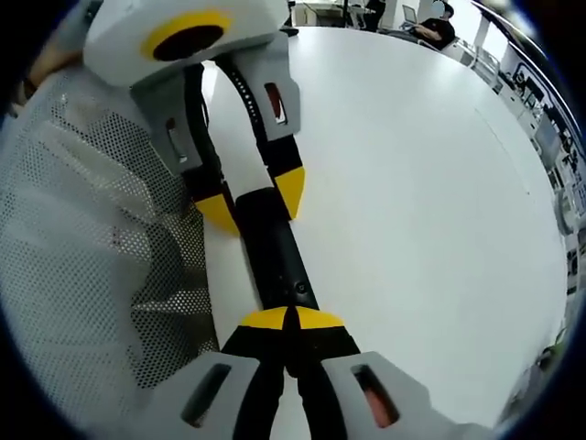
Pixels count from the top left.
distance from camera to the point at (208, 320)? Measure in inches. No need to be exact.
5 in

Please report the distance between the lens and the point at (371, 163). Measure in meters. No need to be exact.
0.18 m

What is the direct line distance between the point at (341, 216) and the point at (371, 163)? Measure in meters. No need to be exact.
0.07 m

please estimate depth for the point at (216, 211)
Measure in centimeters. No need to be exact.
13 cm

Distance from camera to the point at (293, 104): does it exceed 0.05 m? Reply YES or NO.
YES

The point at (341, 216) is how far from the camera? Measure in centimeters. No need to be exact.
16 cm

